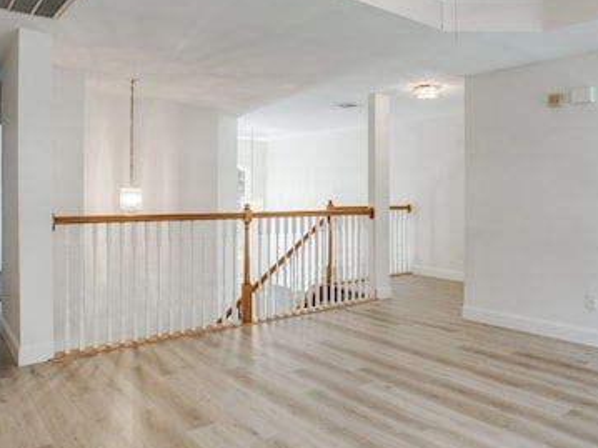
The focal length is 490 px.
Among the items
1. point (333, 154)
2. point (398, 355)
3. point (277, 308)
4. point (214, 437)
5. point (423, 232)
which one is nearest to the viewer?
point (214, 437)

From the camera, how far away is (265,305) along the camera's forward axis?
16.7 ft

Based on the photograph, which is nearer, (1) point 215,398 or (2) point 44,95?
(1) point 215,398

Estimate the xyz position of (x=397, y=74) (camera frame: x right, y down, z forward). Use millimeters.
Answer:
(977, -1488, 4661)

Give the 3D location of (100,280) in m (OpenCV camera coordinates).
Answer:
(-2.18, 0.60, 6.01)

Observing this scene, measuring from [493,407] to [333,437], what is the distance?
3.13 feet

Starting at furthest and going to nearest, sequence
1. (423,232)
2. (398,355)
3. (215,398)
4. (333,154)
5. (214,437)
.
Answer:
1. (333,154)
2. (423,232)
3. (398,355)
4. (215,398)
5. (214,437)

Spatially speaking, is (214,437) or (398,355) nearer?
(214,437)

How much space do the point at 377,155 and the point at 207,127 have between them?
8.61ft

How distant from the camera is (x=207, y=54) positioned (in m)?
4.20

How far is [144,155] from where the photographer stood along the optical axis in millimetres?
6469

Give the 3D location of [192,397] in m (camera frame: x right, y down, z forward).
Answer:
(-0.61, 1.02, 3.19)

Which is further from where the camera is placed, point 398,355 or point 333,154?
point 333,154

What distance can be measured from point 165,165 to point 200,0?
392 cm

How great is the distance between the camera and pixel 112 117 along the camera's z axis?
620cm

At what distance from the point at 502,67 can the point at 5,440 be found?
4.43m

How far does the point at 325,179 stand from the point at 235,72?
4.68m

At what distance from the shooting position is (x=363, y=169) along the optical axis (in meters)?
8.51

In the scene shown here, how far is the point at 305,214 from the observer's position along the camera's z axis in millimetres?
5324

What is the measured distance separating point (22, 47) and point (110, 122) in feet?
8.20

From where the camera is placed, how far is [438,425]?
263 centimetres

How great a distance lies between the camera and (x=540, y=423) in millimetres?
2569

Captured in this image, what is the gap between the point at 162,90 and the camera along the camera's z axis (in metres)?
5.91
